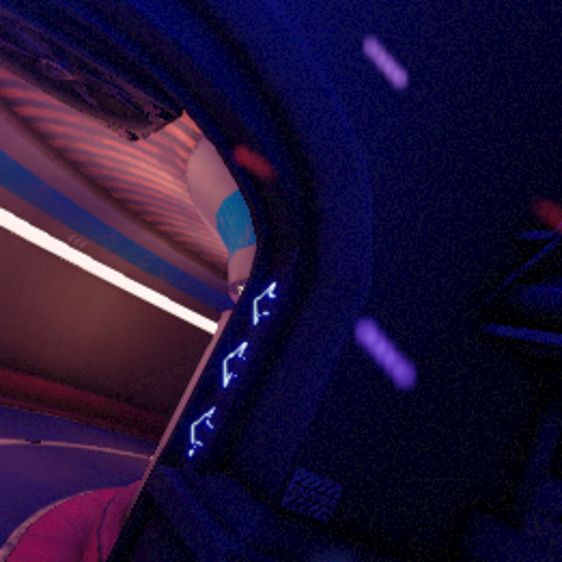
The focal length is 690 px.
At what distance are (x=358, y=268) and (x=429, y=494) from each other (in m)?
4.14

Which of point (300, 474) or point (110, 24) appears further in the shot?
point (110, 24)

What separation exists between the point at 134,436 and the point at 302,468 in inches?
1481

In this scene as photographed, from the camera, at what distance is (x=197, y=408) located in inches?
618

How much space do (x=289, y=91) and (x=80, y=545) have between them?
15.6m

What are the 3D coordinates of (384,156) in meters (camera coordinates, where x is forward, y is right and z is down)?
(11.78, 1.85, -2.23)

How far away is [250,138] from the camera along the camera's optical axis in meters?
13.8

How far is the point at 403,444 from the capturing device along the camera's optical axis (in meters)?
12.2

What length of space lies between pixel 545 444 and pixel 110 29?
1207 centimetres

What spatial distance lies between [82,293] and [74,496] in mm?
18092

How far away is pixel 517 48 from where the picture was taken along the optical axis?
42.0ft

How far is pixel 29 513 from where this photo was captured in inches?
929

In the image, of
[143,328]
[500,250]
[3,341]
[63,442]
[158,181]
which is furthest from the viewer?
[143,328]

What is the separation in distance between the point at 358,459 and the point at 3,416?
91.9ft

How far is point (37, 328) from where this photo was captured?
41867 mm

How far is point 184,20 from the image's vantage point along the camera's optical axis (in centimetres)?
1295

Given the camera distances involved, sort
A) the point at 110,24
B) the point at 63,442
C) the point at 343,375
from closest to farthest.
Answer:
the point at 343,375
the point at 110,24
the point at 63,442

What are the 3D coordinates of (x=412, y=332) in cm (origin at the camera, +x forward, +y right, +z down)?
(1215, 238, 85)

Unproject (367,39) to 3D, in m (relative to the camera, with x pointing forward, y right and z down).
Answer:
(11.54, 1.53, -4.26)

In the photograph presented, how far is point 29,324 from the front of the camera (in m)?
41.2

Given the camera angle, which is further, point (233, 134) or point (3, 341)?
point (3, 341)

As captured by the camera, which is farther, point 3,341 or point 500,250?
point 3,341

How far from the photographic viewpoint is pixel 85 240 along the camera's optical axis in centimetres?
4133
